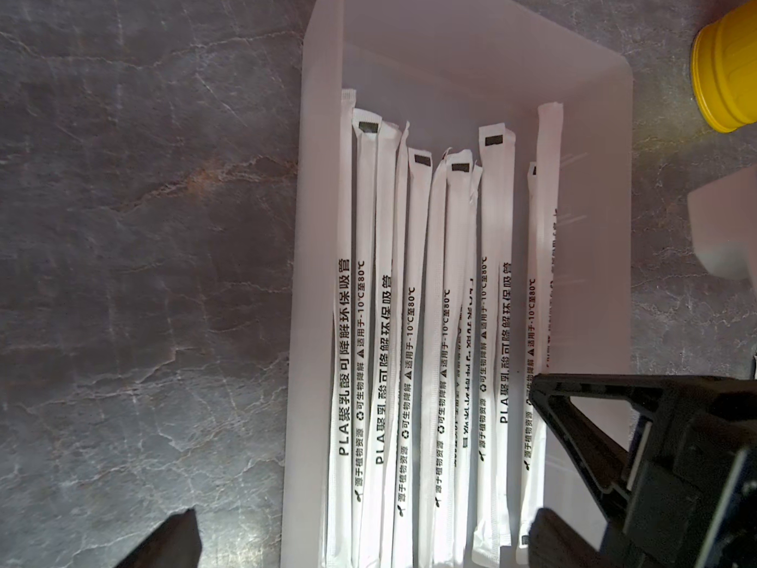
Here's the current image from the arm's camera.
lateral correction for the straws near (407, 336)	right
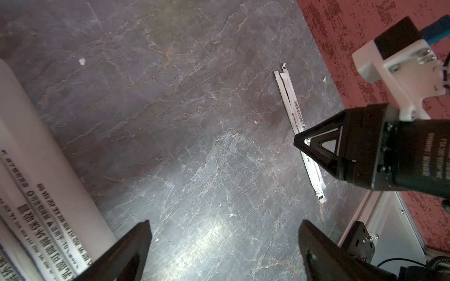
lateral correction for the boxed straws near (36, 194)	left
